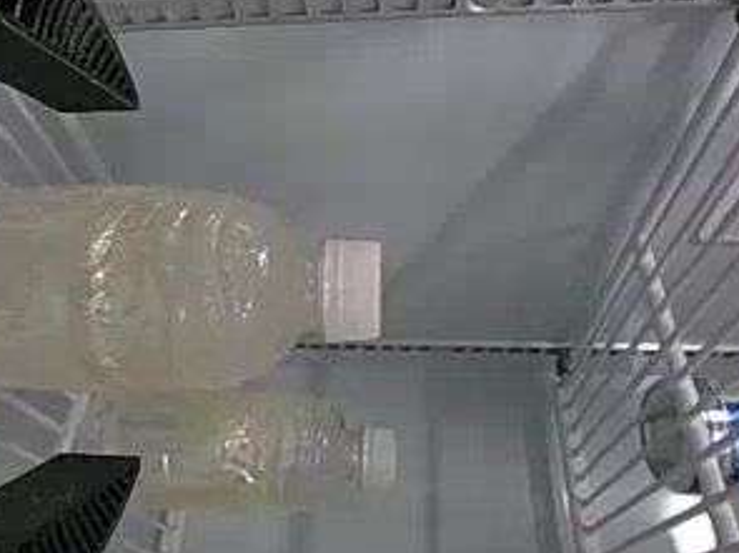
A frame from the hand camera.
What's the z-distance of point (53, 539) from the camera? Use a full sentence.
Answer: The distance between the lens and point (53, 539) is 4.7 in.
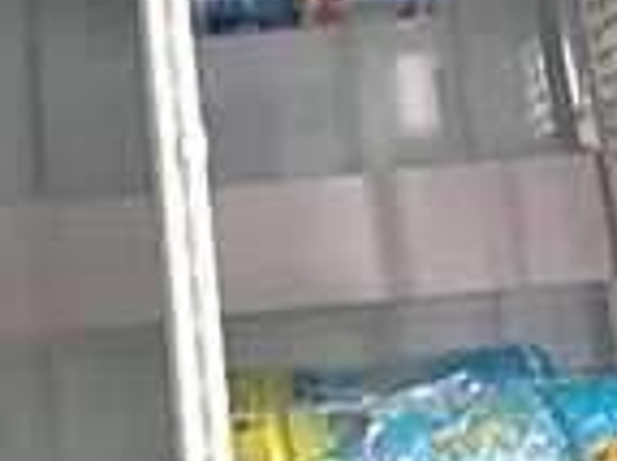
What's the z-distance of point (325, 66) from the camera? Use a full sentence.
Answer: The distance between the lens and point (325, 66) is 25.4 in.
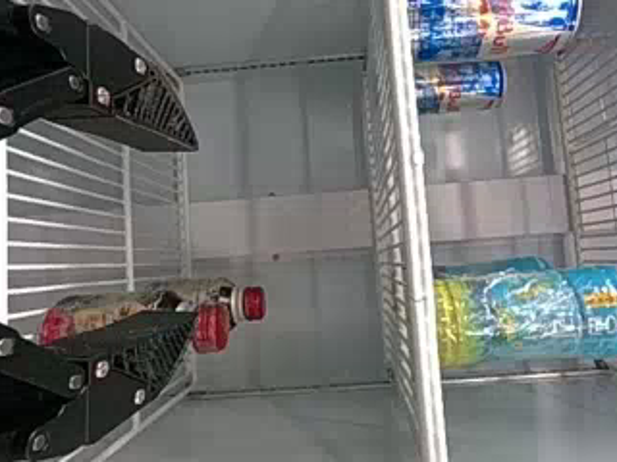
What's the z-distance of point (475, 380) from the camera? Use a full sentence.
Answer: The distance between the lens and point (475, 380) is 21.5 in.
